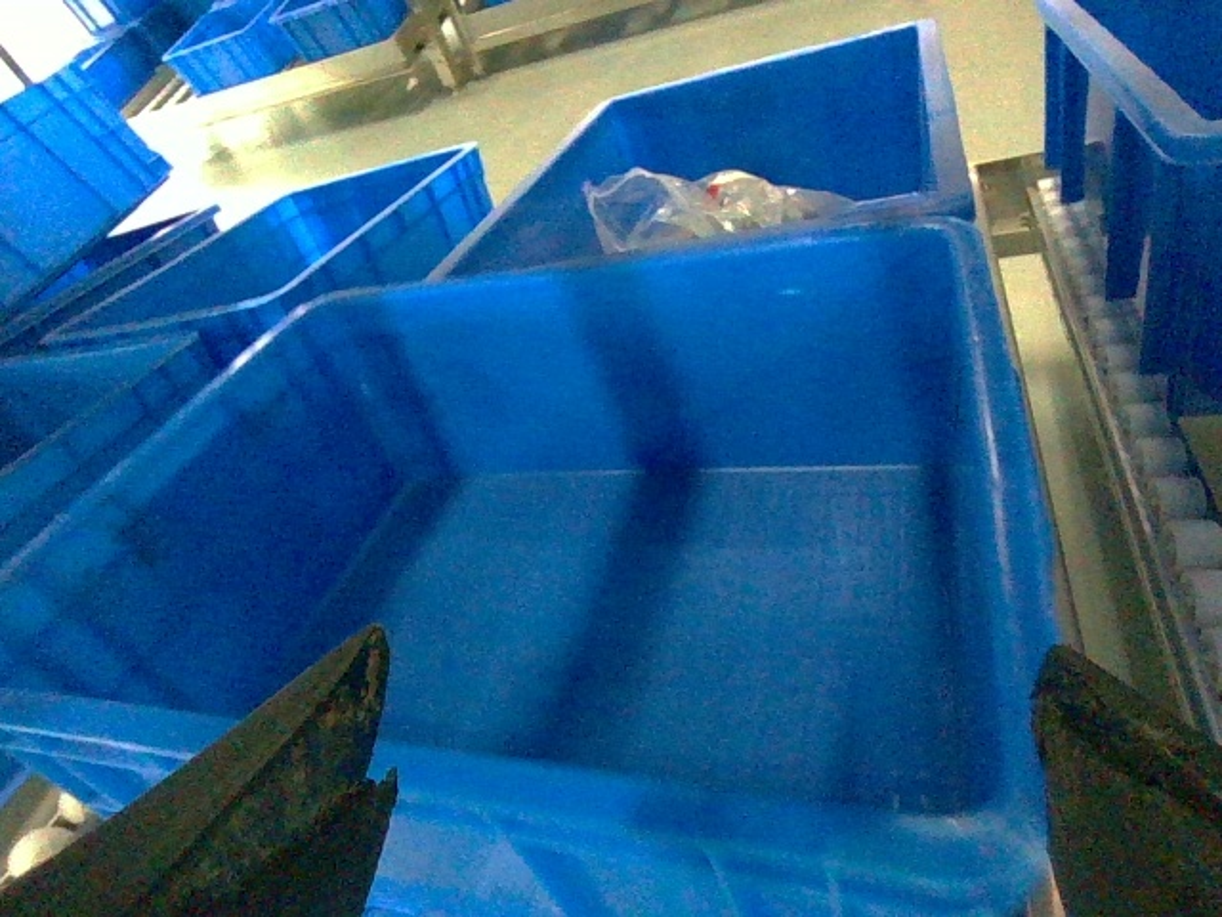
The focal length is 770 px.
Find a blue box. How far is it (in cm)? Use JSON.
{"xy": [379, 228], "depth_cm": 77.4}
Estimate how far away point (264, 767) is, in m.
0.07
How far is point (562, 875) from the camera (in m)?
0.22
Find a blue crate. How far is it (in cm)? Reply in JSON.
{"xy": [722, 631], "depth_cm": 42.6}
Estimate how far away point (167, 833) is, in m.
0.07
